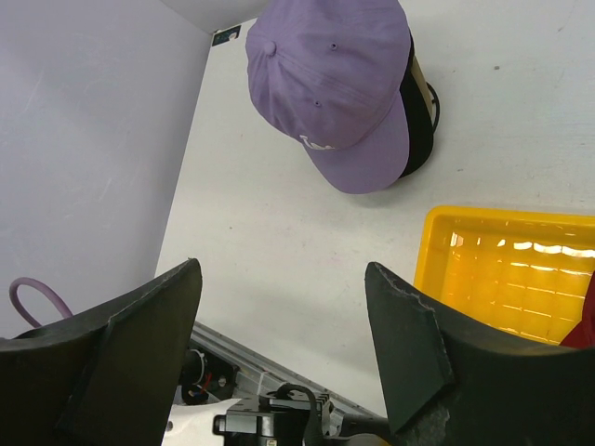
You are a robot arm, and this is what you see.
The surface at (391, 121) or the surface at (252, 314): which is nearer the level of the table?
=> the surface at (252, 314)
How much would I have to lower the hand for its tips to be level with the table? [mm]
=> about 370 millimeters
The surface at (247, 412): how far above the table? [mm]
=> about 273 millimeters
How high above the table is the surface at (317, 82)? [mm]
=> about 221 millimeters
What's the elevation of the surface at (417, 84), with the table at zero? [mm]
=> about 105 millimeters
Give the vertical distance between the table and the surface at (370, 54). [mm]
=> about 192 millimeters
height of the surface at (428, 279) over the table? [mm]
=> about 41 millimeters
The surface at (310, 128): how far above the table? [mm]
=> about 184 millimeters
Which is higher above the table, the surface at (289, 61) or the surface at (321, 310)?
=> the surface at (289, 61)
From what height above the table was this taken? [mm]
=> about 481 millimeters
